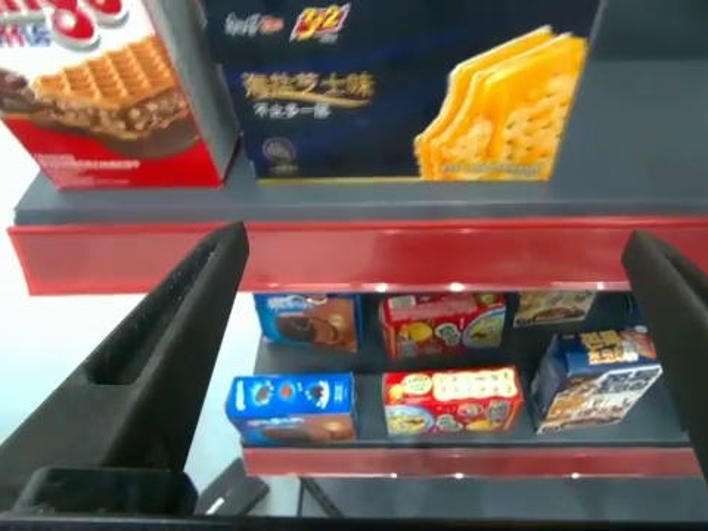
Input: What is the depth value of the point at column 575, row 372 (centimetres)? Digits only.
Output: 44.7
Input: Q: distance between the point at column 435, row 444 and the point at column 575, row 372 (centimetres)? Digits only.
Output: 19.8
Input: Find the real distance, not the image one, between the point at column 639, row 204 and the point at column 306, row 263. (in centimetres) Digits only.
Output: 17.9
Input: how far away is the point at column 55, row 428 from the camera in this shot
(in centimetres) Digits only.
Output: 7.6
Input: camera to the point at column 639, row 204 distance pls
(in centimetres) Digits only.
Output: 24.3
